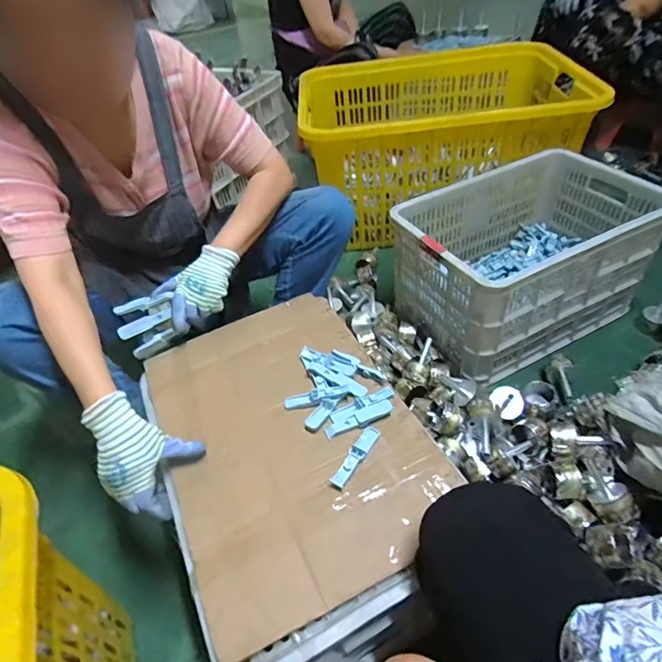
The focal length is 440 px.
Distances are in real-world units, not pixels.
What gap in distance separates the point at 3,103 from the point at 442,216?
0.896 metres

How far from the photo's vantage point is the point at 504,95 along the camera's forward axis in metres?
1.689

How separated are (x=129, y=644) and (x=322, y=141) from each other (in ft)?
3.872

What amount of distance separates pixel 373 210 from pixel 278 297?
0.543 meters

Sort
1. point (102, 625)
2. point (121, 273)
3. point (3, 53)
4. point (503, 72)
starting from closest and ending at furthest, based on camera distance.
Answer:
1. point (3, 53)
2. point (102, 625)
3. point (121, 273)
4. point (503, 72)

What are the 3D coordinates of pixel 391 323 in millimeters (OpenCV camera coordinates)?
(152, -17, 1117)

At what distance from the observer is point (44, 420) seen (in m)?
1.078

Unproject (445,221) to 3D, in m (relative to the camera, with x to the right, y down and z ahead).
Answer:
(0.297, -0.281, 1.156)

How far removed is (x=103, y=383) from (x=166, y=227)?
1.188 feet

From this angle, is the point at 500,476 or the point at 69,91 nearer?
the point at 69,91

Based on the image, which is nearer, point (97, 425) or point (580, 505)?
point (97, 425)

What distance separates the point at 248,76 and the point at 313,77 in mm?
219

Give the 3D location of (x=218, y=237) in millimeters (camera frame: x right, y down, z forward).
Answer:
(-201, -166, 814)

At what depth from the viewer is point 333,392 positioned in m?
0.652

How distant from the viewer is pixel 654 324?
3.398 feet

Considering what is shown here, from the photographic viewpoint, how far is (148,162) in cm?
78.2

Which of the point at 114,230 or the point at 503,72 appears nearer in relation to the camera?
the point at 114,230

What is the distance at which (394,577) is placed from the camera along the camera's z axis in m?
0.486

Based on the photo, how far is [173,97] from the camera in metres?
0.753

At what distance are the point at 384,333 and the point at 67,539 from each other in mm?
773

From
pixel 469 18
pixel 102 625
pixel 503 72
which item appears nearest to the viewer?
pixel 102 625

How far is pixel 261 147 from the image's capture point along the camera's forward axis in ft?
2.770

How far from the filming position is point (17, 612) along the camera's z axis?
39.7 cm
